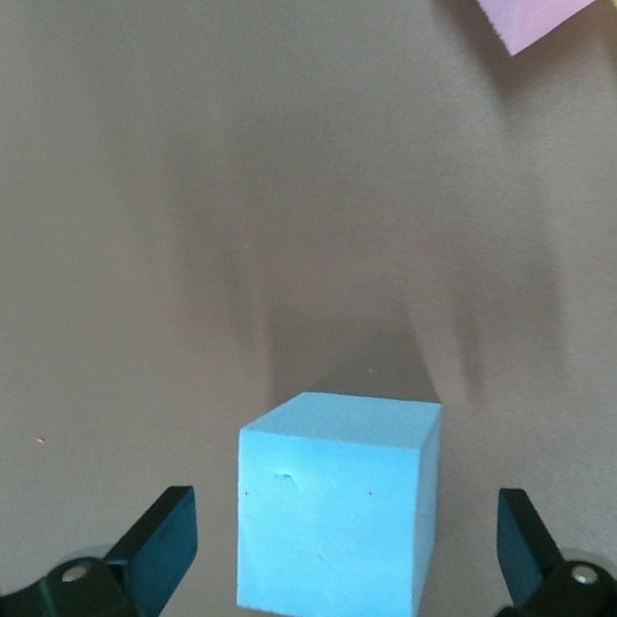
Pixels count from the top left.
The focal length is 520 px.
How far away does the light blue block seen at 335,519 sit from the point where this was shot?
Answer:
159 millimeters
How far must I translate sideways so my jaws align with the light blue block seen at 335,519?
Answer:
3 millimeters to the left
